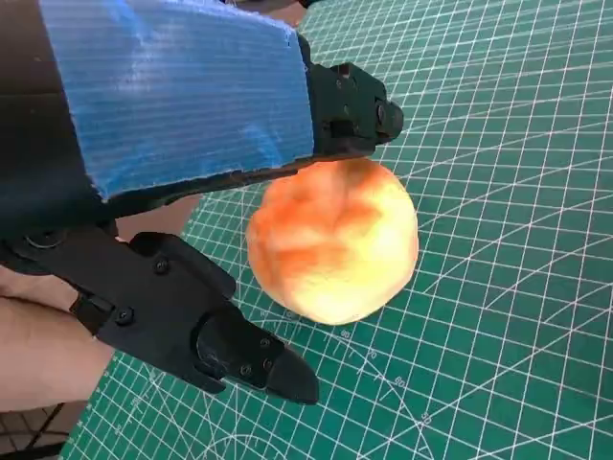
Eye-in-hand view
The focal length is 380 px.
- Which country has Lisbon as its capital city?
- Portugal
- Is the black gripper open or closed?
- Open
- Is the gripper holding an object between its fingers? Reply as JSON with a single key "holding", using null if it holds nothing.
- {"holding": null}
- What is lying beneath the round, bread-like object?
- A green mat with white grid lines
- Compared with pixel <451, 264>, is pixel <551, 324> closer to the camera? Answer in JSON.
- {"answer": true}
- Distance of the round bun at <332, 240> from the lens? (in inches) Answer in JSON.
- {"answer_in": 5.6}
